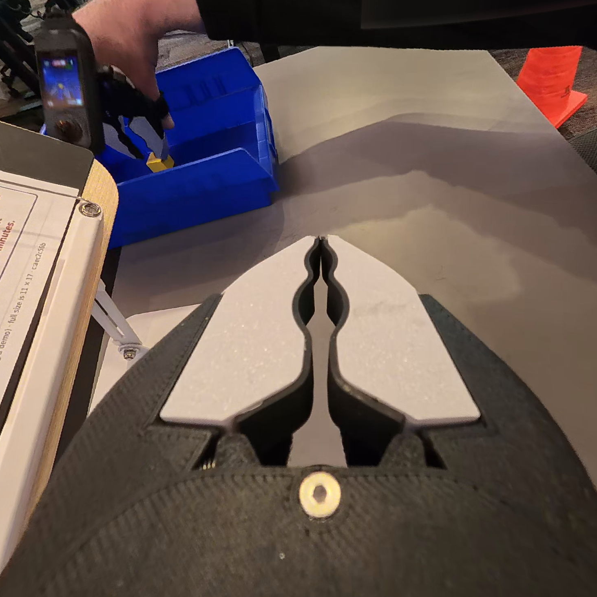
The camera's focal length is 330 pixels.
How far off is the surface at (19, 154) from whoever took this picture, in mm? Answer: Approximately 230 mm
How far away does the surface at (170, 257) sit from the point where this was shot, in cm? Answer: Approximately 42.6 cm
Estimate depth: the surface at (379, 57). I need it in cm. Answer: Approximately 49.5 cm
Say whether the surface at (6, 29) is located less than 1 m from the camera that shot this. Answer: No
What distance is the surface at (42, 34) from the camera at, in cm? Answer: Approximately 29.4 cm
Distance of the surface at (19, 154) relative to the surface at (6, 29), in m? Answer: Approximately 3.267 m
